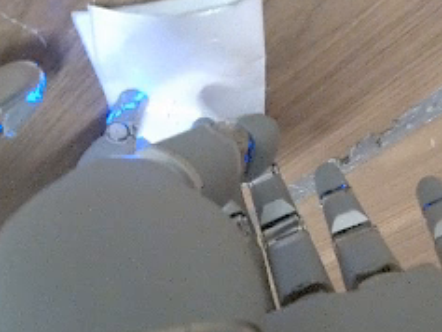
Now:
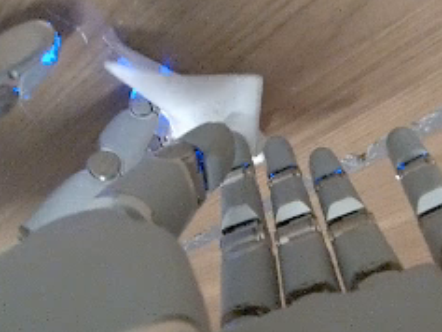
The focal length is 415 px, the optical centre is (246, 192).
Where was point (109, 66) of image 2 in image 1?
moved
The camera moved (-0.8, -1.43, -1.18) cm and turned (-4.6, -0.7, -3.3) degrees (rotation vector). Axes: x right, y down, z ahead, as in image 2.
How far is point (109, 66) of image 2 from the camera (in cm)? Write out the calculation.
Match in image 1: it moved, so can't triangulate
Estimated depth ≈ 18.7 cm
